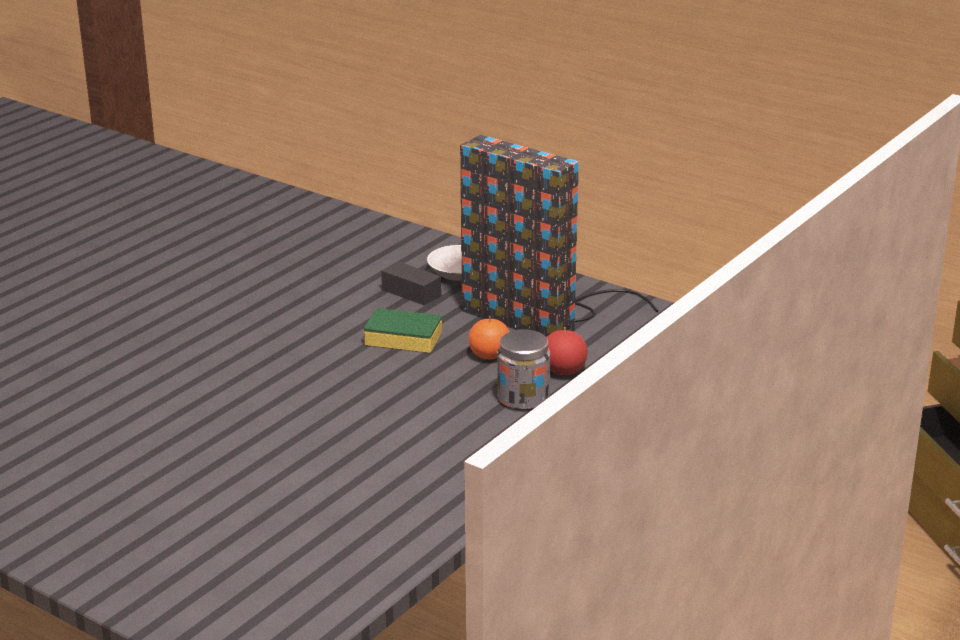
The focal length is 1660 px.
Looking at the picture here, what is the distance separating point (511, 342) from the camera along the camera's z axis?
95.36 inches

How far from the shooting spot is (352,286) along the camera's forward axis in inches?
110.30

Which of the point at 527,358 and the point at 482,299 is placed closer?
the point at 527,358

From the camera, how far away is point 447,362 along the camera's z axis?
257.2 cm

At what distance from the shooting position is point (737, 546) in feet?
6.790

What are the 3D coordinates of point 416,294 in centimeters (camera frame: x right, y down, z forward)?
(-10.5, -4.2, 274.0)

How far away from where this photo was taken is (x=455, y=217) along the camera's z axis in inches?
186.87

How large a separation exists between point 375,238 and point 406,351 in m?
0.420

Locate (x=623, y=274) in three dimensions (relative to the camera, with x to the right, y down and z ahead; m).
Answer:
(0.381, -0.121, 4.421)

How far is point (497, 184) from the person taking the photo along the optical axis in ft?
8.425

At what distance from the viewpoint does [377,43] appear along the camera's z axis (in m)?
6.099

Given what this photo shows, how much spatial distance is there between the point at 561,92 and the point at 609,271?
136.4 cm

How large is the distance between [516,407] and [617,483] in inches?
28.00

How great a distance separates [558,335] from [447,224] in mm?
2222

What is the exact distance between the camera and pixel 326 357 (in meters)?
2.587

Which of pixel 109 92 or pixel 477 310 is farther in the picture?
pixel 109 92

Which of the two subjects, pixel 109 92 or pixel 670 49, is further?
pixel 670 49
